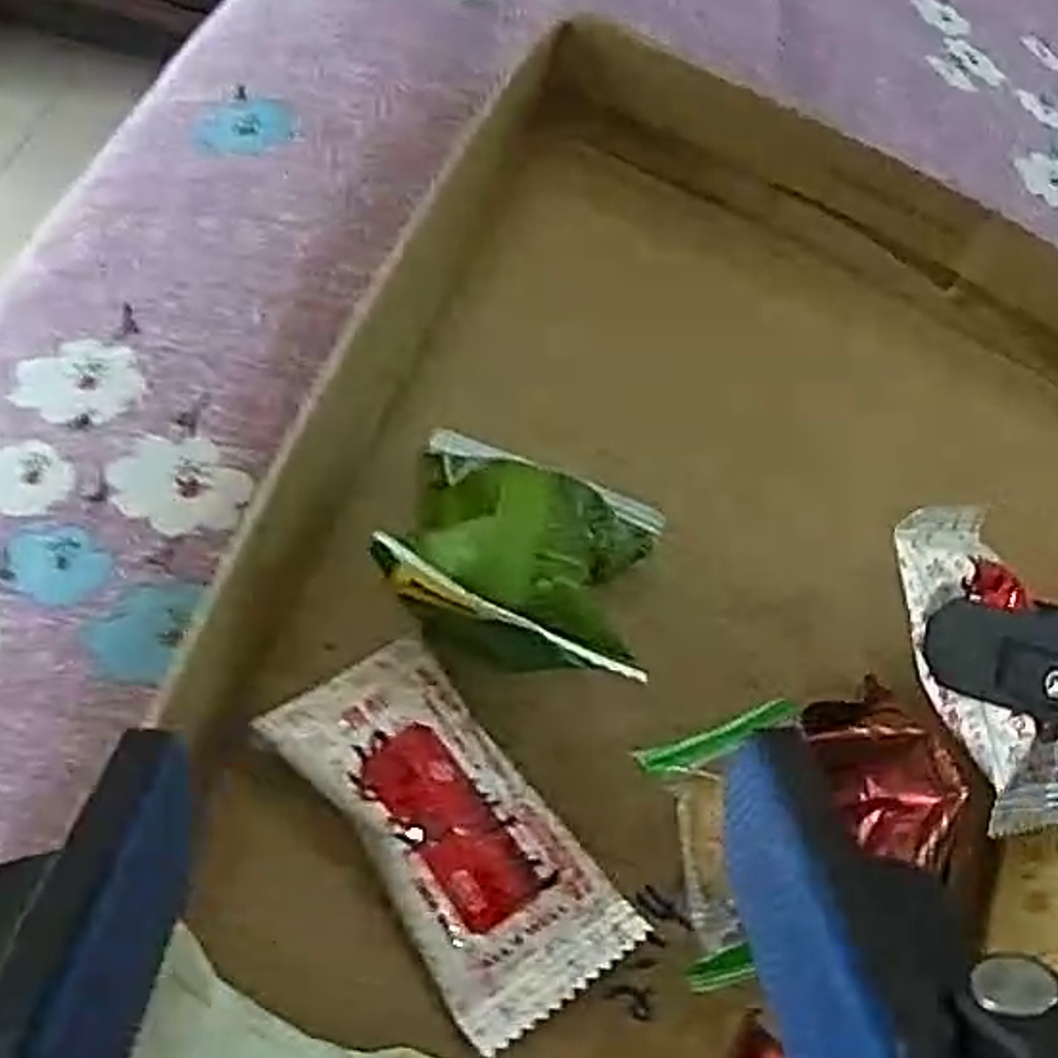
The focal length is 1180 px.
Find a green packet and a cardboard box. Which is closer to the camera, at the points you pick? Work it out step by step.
Green packet: at (513, 542), depth ≈ 20.4 cm
Cardboard box: at (661, 283), depth ≈ 28.9 cm
Comparison: 20.4 < 28.9
Closer to the camera: green packet
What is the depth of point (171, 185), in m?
0.266
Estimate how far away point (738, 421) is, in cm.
27.3
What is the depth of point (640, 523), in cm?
23.6
